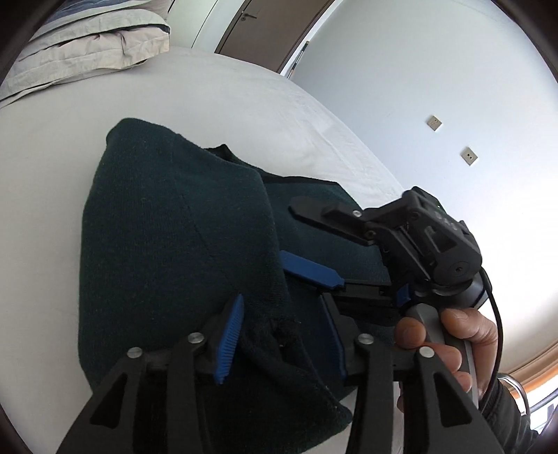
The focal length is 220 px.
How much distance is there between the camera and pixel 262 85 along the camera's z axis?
643mm

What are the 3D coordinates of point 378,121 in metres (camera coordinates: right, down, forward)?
(0.755, -0.893, 1.298)

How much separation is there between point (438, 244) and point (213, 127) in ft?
1.100

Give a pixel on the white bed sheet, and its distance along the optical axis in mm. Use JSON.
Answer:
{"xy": [227, 91], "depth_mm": 434}

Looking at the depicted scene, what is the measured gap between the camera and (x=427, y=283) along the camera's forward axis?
0.370ft

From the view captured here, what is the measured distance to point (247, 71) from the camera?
736mm

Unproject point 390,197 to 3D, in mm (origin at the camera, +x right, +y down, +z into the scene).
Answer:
(295, -111, 499)

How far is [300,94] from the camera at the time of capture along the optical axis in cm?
81.8

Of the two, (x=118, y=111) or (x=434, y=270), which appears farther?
(x=118, y=111)

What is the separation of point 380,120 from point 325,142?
119.3 centimetres

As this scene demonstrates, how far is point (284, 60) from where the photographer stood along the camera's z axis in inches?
76.95

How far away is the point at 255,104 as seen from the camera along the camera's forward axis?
0.456 m

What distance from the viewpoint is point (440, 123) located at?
921 millimetres

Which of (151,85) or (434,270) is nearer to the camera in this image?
(434,270)

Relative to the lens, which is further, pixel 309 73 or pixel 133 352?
pixel 309 73

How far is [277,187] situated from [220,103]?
27.9 centimetres

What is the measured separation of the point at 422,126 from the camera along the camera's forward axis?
1035 mm

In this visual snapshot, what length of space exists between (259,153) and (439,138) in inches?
52.79

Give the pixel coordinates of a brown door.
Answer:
(264, 24)

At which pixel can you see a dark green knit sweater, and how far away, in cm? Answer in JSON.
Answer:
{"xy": [167, 244], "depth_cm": 12.2}
